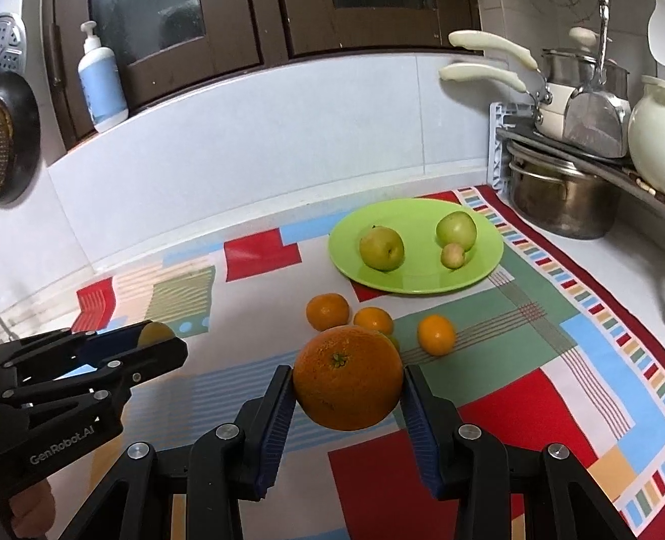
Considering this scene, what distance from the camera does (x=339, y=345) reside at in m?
0.106

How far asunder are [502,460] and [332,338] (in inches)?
2.80

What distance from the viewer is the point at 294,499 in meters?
0.169

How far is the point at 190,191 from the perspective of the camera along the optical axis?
16.29 inches

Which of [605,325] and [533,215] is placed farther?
[533,215]

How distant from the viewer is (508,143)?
15.80 inches

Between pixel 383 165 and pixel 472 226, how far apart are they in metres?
0.190

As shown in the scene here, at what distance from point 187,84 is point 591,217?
2.061 feet

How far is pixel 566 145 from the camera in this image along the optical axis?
0.309m

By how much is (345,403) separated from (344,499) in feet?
0.419

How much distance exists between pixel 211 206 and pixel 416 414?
429 millimetres

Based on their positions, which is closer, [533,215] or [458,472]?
[458,472]

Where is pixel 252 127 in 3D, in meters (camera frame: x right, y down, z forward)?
(-0.112, -0.198, 0.389)

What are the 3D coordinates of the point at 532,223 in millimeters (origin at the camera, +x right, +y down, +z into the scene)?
(304, -76, 402)

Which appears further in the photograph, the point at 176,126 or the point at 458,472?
the point at 176,126

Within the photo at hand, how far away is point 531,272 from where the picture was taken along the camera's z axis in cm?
31.6

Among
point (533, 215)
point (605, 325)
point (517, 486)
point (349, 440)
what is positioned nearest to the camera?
point (517, 486)

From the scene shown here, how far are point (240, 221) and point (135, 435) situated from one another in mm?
326

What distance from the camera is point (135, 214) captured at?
0.405 meters

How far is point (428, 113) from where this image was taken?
1.411 feet

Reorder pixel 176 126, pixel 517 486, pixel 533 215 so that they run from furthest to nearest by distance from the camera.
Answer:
pixel 533 215 → pixel 176 126 → pixel 517 486

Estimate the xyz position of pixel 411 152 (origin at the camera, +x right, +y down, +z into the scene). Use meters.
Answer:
(0.125, -0.190, 0.462)

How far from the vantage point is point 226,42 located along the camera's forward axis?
359mm
